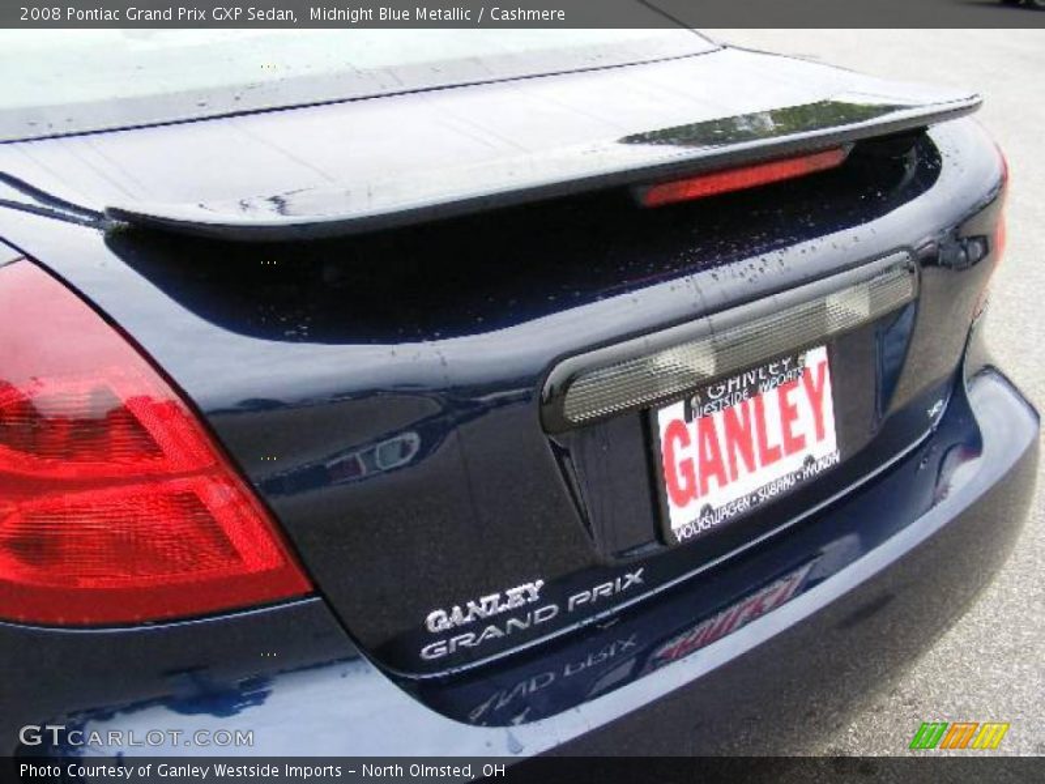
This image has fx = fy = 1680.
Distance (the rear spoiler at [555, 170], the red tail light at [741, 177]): 0.9 feet
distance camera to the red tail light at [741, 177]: 6.7 feet
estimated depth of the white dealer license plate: 6.7 feet
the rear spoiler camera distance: 6.1 feet
